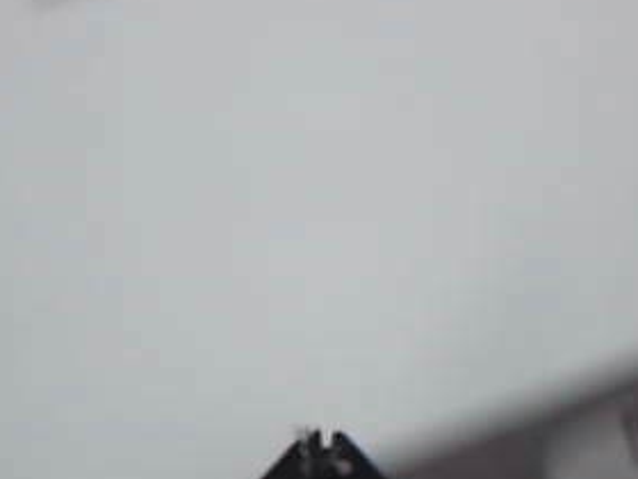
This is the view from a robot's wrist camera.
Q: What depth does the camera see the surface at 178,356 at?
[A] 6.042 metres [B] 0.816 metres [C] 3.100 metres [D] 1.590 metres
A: [B]
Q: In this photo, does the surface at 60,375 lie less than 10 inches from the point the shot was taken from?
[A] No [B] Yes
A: [A]
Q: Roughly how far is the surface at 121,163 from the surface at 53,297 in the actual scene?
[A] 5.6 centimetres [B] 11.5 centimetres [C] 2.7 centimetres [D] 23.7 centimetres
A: [B]
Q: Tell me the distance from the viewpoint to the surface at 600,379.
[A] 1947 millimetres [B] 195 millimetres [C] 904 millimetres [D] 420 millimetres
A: [C]
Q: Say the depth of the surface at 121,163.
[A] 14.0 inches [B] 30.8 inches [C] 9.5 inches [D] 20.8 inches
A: [B]
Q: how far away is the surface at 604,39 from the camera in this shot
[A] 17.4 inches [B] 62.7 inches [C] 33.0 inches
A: [C]
